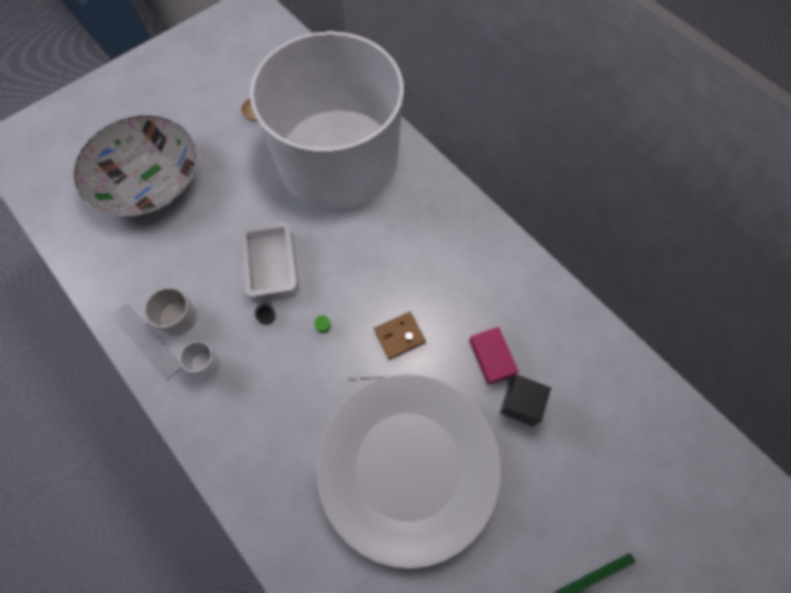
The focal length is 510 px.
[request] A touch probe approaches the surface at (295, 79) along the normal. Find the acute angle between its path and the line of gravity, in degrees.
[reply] 88°
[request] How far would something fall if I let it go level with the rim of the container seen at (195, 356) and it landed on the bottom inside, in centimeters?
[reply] 4.1 centimeters
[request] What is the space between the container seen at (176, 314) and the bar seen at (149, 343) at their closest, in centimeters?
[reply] 1.3 centimeters
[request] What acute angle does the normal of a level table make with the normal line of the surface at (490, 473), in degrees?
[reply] 24°
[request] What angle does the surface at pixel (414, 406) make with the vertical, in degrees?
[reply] 73°
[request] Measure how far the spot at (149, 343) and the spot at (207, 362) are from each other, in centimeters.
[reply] 10.1 centimeters
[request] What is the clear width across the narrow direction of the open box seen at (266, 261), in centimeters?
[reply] 6.2 centimeters
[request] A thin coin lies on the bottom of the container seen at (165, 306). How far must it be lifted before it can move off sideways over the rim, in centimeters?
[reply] 4.7 centimeters
